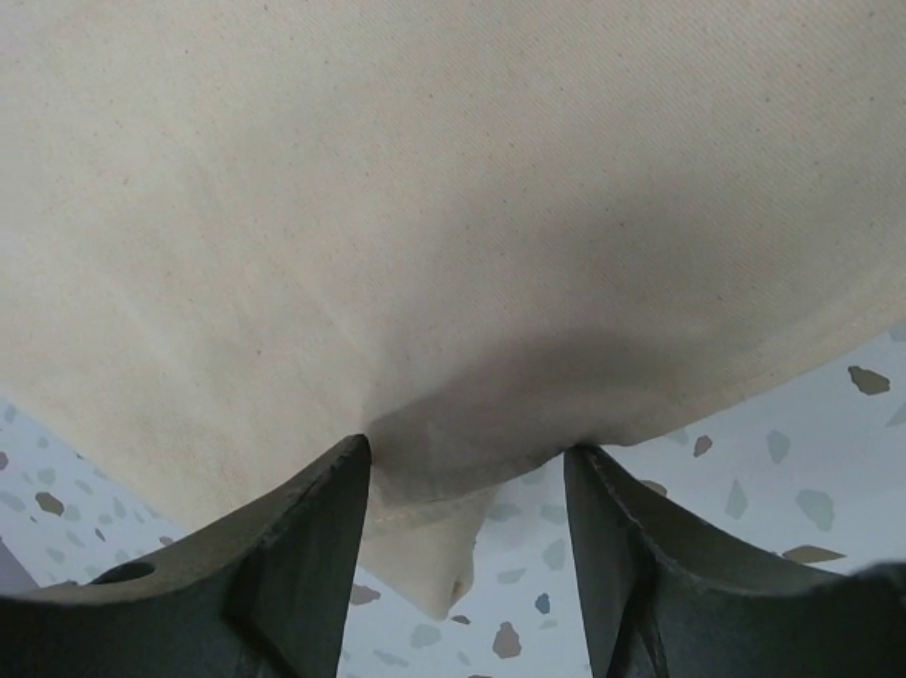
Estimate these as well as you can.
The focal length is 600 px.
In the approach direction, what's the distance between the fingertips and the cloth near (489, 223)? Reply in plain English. Still 0.9 inches.
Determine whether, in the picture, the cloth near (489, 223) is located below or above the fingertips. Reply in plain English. In the picture, the cloth near (489, 223) is above the fingertips.
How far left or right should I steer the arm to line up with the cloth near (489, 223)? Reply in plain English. 0.2 inches to the right.
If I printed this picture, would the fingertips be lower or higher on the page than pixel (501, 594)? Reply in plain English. In the picture, the fingertips appear higher than pixel (501, 594).
